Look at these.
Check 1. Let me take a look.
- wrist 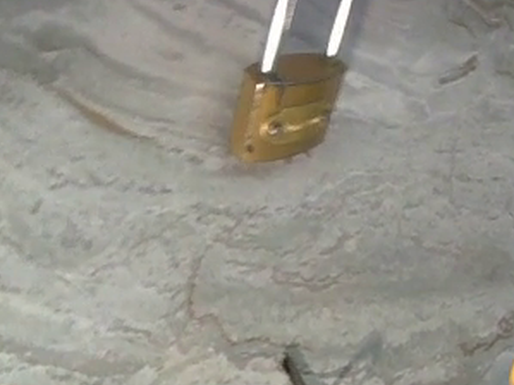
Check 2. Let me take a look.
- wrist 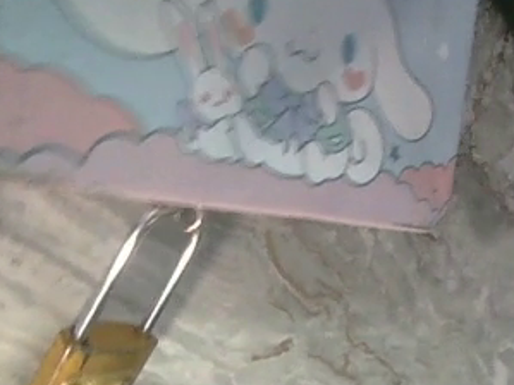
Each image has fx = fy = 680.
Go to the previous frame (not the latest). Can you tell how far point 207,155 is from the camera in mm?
186
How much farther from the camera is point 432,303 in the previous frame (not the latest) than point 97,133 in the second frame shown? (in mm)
129
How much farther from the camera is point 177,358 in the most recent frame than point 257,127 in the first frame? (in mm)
72
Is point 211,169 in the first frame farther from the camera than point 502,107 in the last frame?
No.
